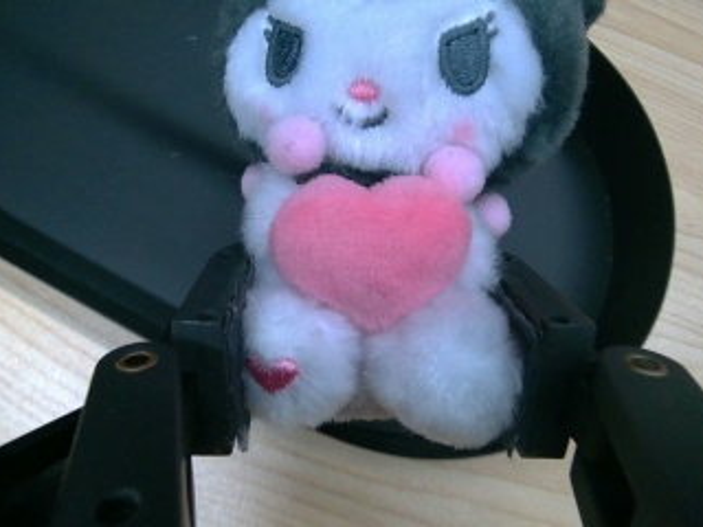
Question: Let me know the depth of pixel (455, 40).
Answer: 2.8 inches.

Question: Of the two, pixel (172, 38) and the small plush toy located at (374, 207), which one is farther back?
Answer: My answer is pixel (172, 38).

Question: Pixel (376, 481) — depth?
Answer: I'd say 6.3 inches.

Question: Which is at less depth: pixel (108, 238) or pixel (277, 58)?
Answer: Closer: pixel (277, 58)

Question: Along the viewing direction, how far away is pixel (317, 330)?
Answer: It's roughly 2.7 inches from the lens.

Question: What's the depth of pixel (453, 229) in this frame?
Answer: 2.7 inches, roughly.

Question: Could you tell me how far apart pixel (453, 229) and pixel (317, 330) really are?
Answer: Approximately 1.0 inches.

